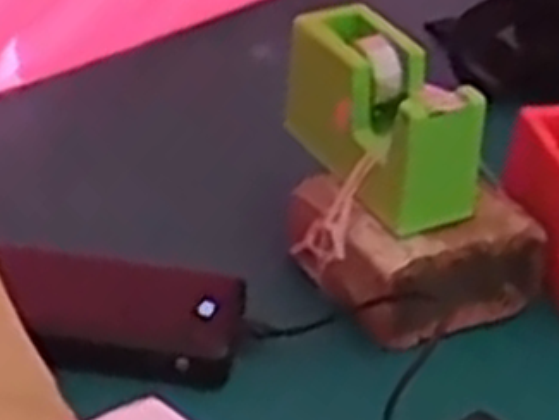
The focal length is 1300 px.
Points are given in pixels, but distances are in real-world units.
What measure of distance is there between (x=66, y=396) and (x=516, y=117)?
320mm

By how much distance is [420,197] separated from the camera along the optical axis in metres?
0.72

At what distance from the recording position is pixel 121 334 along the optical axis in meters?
0.71

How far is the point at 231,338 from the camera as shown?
27.17 inches

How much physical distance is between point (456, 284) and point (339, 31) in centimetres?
16.0

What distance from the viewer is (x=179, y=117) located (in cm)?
94.6

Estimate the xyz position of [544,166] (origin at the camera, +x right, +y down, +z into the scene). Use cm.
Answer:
(15.3, -2.5, 75.4)

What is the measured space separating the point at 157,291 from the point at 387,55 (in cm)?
18.4

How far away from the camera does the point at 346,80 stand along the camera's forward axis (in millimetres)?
720

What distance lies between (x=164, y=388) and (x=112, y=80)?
0.33 m

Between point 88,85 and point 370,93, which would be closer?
point 370,93

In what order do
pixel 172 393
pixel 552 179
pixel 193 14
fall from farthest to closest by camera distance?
1. pixel 193 14
2. pixel 552 179
3. pixel 172 393

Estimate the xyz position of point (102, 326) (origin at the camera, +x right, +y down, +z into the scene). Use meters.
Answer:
(-0.097, 0.064, 0.712)

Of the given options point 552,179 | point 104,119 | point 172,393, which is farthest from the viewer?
point 104,119

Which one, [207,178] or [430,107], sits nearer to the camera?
[430,107]

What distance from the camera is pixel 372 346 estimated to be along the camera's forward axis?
0.71 metres

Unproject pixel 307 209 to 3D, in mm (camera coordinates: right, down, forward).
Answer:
(16, 0, 737)

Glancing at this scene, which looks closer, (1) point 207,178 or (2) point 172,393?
(2) point 172,393

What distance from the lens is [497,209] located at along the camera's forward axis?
73.5cm

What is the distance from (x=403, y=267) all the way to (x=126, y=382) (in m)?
0.16

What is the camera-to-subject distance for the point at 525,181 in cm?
75.3

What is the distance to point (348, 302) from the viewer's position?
2.366 feet

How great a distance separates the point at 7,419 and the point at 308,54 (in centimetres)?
27.6
